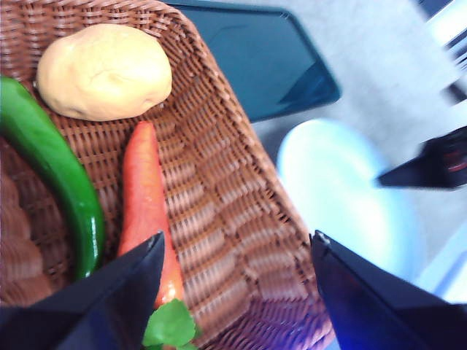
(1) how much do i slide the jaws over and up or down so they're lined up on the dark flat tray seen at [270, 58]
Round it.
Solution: Right by 4 centimeters and up by 6 centimeters.
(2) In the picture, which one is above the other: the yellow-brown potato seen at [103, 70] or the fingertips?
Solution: In the picture, the yellow-brown potato seen at [103, 70] is above the fingertips.
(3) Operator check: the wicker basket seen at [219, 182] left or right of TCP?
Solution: Left.
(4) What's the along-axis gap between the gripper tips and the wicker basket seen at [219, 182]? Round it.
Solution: Approximately 15 centimeters.
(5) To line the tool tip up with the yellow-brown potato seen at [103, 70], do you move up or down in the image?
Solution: Up.
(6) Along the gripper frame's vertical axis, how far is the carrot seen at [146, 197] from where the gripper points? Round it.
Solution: The gripper's vertical error to the carrot seen at [146, 197], expressed in its own frame, is 2 centimeters down.
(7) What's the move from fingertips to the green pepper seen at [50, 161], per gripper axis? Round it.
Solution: Left by 12 centimeters, up by 1 centimeter and forward by 8 centimeters.
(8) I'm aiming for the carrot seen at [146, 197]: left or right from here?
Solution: Left.
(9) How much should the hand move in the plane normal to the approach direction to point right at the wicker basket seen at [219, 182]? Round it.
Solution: The sideways and vertical offset from the gripper's axis to the wicker basket seen at [219, 182] is 2 centimeters left and 3 centimeters down.
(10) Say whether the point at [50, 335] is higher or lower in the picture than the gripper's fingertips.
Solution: In the picture, the point at [50, 335] appears lower than the gripper's fingertips.
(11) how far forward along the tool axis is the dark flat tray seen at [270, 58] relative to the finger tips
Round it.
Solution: Approximately 34 centimeters.
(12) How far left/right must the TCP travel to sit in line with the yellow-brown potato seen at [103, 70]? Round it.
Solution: Left by 9 centimeters.
